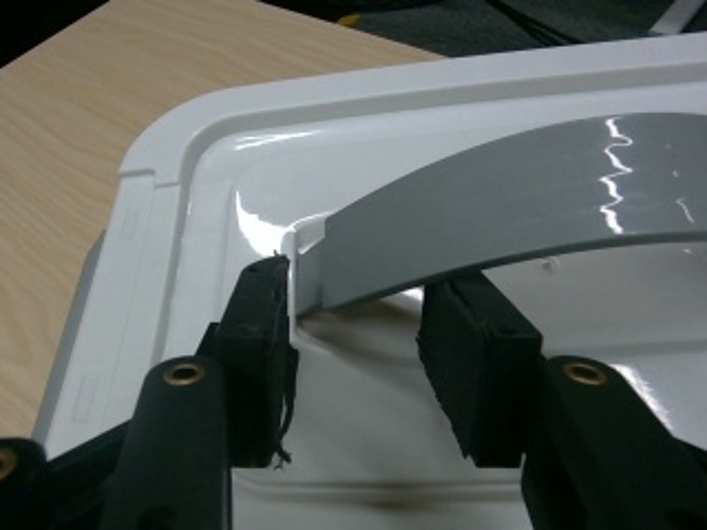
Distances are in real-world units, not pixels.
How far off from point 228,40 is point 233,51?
19 mm

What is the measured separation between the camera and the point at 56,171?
34.6 centimetres

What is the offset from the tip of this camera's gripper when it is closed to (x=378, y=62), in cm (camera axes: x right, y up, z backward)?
(2.0, 17.2, -28.1)

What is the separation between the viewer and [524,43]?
1418mm

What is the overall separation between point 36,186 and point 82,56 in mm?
170

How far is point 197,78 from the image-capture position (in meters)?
0.40

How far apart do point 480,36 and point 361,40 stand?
1.21 metres

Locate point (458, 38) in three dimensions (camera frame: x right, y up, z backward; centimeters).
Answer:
(31.0, 67.6, -145.6)

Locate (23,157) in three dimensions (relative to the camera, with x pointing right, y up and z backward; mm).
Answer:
(-261, 85, -357)

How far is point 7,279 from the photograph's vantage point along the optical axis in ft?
0.95

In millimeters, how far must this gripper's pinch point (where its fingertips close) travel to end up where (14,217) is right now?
321

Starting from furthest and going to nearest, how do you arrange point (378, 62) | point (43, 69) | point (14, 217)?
point (43, 69) → point (378, 62) → point (14, 217)

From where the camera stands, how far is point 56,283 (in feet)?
0.94

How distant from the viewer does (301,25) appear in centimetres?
43.5

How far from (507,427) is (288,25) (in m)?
0.44

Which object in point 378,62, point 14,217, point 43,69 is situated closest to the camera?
point 14,217

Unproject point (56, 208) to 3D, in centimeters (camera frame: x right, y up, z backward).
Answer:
(-21.1, 4.0, -32.3)

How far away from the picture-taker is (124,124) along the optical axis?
0.37 m

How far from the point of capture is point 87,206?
32.2 centimetres

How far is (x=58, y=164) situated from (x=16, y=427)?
8.04 inches

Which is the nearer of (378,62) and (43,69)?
(378,62)

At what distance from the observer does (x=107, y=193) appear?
0.33 metres
